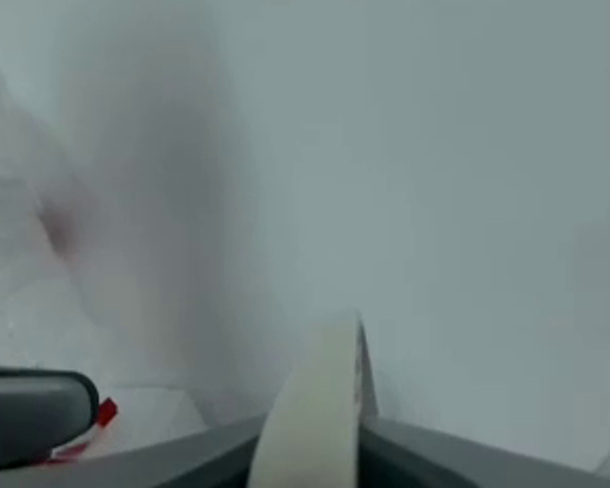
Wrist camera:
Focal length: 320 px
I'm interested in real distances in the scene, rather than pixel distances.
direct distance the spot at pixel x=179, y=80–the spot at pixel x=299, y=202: 179 mm.
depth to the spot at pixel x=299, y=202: 328 mm.
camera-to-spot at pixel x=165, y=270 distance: 357 mm.
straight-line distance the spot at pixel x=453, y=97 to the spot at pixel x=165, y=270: 369 mm.
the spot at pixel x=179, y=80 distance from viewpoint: 297 mm.
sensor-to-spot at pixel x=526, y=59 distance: 269 mm.
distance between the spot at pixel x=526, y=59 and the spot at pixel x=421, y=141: 152 mm.
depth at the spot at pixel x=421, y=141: 303 mm.
